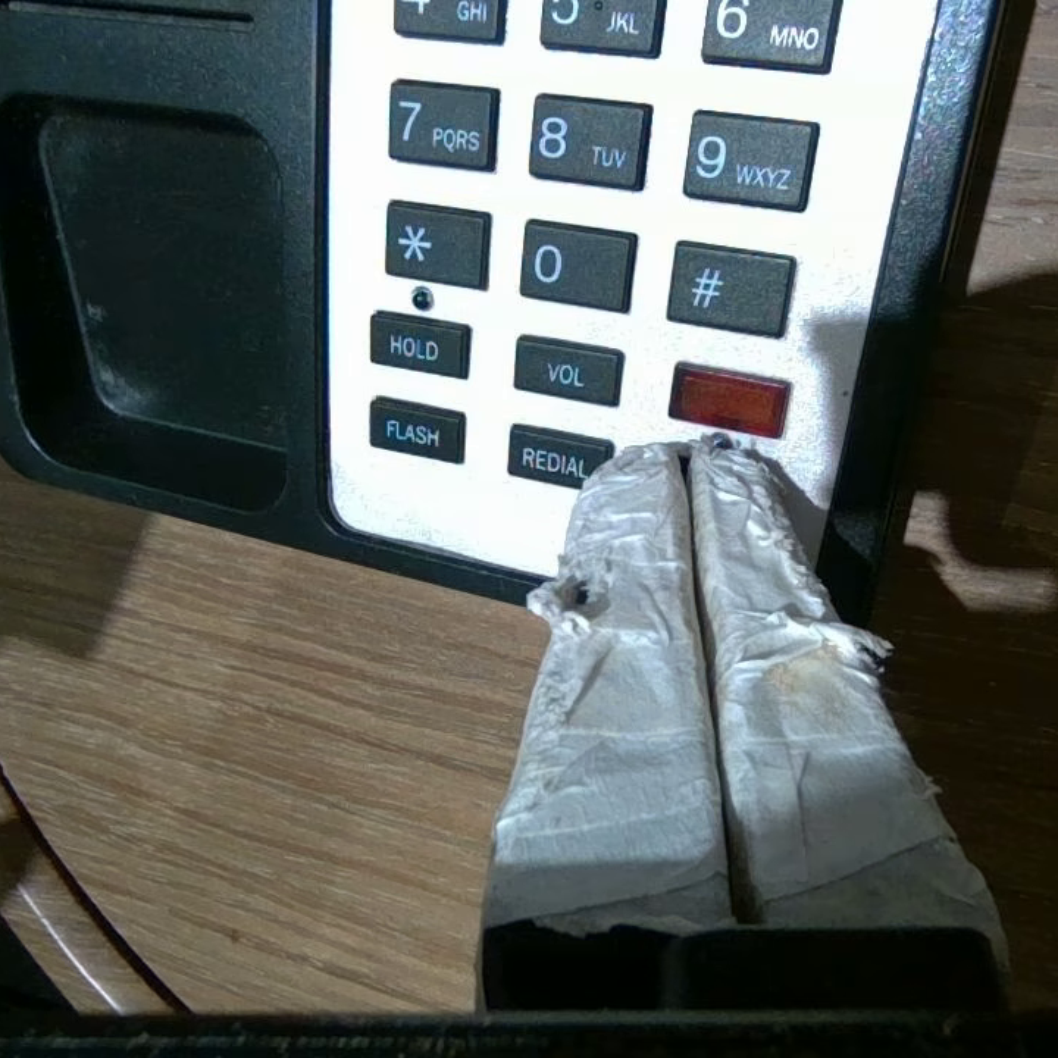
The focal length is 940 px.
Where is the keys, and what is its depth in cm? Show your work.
Position in the image: (567, 265)
Endpoints: (522, 260), (631, 274)
Size in pixels = sqrt((631 - 522)^2 + (274 - 260)^2) = 110 px
Actual size ≈ 1.4 cm
Distance from the camera = focal length * actual size / size in pixels = 940 * 1.4 / 110 = 12.0 cm
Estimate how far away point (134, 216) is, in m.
0.146
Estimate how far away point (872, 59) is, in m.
0.100
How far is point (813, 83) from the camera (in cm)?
10.2
